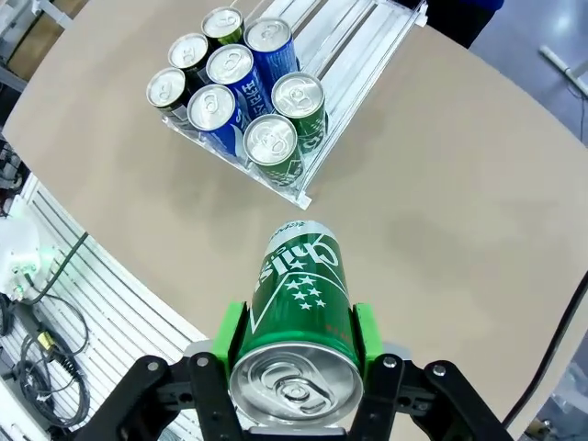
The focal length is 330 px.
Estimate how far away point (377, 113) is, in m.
0.435
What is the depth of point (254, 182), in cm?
44.7
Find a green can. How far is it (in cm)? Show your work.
Pixel: (299, 304)
Edges: (245, 330), (350, 319)
Size in pixels = √((350 − 245)² + (330 − 319)²) = 106 px
Actual size ≈ 4.2 cm
Distance = focal length × actual size ÷ size in pixels = 330 × 4.2 ÷ 106 = 13.1 cm
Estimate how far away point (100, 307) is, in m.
0.601
